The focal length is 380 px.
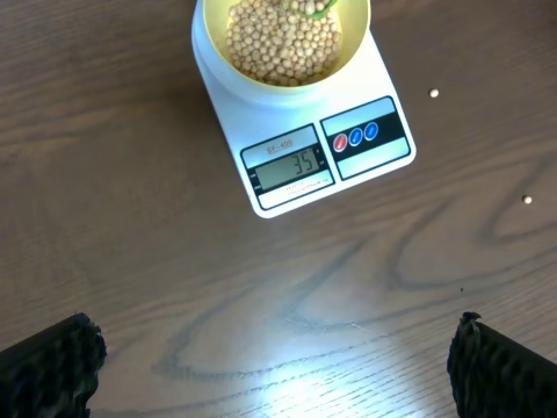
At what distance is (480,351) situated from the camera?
87mm

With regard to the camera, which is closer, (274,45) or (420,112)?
(274,45)

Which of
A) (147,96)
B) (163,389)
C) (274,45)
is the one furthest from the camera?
(147,96)

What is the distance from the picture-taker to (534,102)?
35.2 centimetres

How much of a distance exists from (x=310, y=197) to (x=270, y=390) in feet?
0.550

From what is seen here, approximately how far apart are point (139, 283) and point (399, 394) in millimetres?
244

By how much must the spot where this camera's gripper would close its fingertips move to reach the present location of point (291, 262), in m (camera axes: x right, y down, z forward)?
(0.012, 0.013, 0.235)

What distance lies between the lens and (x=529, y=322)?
0.333 m

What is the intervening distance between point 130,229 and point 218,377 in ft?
0.486

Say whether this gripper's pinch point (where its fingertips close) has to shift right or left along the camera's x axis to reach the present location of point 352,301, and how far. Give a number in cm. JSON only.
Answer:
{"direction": "right", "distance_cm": 6.5}

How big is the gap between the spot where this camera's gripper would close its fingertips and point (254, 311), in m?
0.237

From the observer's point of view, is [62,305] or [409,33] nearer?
[62,305]

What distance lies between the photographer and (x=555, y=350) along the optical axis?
33.2 cm

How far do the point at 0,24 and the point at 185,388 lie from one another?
363 mm

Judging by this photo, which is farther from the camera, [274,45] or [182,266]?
[182,266]

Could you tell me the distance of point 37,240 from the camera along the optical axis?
0.324 metres

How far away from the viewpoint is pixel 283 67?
294 mm

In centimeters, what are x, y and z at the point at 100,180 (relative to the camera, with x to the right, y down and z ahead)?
(-15.7, -2.5, 33.1)

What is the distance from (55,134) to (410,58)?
1.084ft

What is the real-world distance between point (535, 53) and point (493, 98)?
0.063 metres

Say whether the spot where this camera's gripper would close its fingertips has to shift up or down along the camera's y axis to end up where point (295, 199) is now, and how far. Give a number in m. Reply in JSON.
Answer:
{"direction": "up", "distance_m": 0.042}

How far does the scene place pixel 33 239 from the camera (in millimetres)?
324

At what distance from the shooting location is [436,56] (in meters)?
0.352

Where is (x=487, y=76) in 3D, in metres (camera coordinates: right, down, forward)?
(0.198, -0.126, 0.353)

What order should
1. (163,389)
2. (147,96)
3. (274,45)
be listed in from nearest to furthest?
(274,45)
(163,389)
(147,96)

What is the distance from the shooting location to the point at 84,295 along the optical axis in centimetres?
32.1

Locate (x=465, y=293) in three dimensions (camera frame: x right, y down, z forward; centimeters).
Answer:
(16.7, 7.5, 33.3)
